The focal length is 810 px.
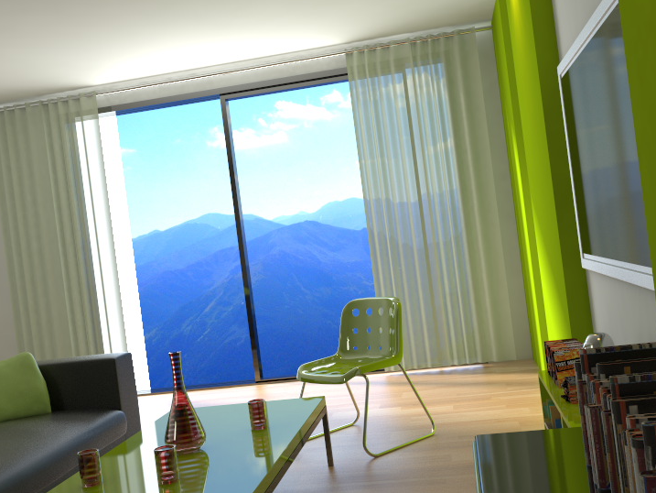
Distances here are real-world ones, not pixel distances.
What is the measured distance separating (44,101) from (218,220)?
6.16 meters

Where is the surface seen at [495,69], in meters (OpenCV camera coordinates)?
(1.31, -1.38, 6.38)

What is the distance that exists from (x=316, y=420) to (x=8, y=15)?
2925 millimetres

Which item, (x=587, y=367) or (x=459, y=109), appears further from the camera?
(x=459, y=109)

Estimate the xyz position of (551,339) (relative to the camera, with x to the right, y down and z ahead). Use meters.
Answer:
(1.32, 0.55, 4.86)

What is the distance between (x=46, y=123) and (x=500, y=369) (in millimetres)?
4243

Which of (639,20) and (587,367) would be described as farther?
(639,20)

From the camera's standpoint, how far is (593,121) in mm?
3072

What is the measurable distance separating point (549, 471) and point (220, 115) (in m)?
11.7

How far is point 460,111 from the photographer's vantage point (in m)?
6.32

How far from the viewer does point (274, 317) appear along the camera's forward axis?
1292 centimetres

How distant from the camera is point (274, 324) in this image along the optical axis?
1293cm

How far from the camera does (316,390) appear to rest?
613cm

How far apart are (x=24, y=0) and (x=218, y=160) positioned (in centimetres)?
846

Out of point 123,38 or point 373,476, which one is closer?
point 373,476

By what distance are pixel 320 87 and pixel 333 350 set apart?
417 cm

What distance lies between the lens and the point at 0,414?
423 cm

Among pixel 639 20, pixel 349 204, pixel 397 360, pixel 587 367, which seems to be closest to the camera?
pixel 587 367

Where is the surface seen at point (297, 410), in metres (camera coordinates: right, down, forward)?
(-0.14, 0.76, 3.79)

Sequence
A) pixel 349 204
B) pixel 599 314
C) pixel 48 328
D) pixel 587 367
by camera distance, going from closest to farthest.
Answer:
pixel 587 367 < pixel 599 314 < pixel 48 328 < pixel 349 204

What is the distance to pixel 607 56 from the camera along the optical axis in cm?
268

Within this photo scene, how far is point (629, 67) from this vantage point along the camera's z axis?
2.11m

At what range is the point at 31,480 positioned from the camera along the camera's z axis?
3.37m
